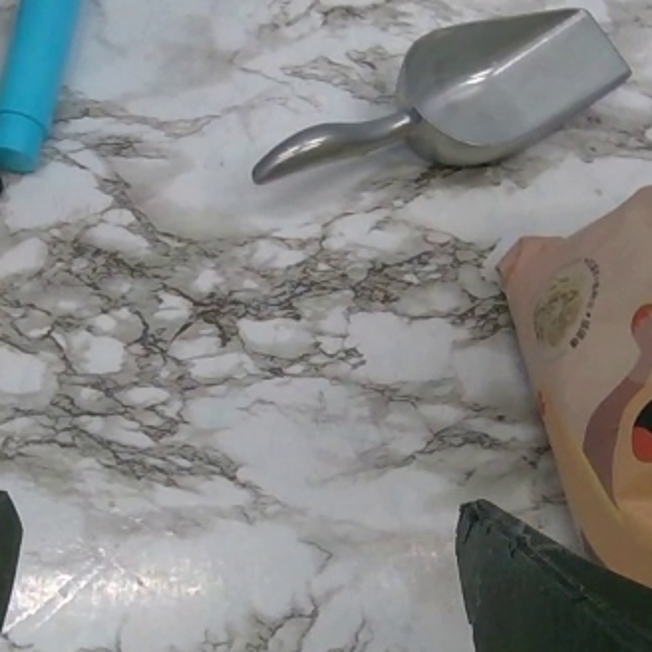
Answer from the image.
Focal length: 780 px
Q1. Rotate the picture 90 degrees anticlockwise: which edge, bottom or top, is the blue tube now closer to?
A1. bottom

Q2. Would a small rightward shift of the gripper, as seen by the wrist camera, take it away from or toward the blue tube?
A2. away from

